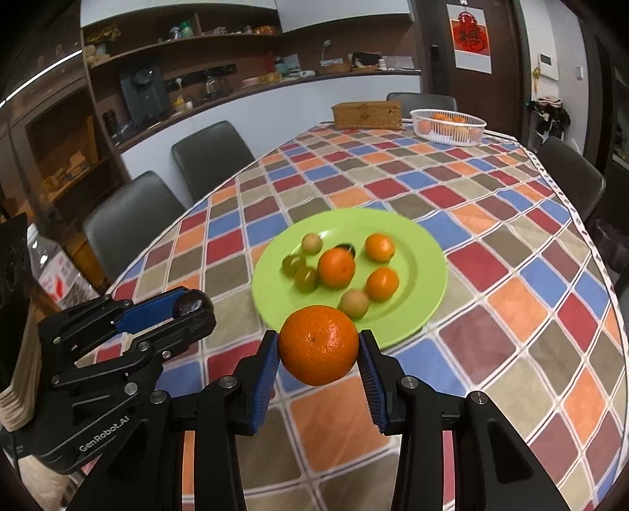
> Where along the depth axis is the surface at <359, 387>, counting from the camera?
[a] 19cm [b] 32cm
a
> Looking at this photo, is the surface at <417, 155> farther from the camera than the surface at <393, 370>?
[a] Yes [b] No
a
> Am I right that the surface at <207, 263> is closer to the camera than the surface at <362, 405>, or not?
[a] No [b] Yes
a
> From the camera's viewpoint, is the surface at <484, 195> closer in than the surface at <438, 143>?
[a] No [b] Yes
b
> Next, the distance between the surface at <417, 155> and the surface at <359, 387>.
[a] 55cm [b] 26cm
a
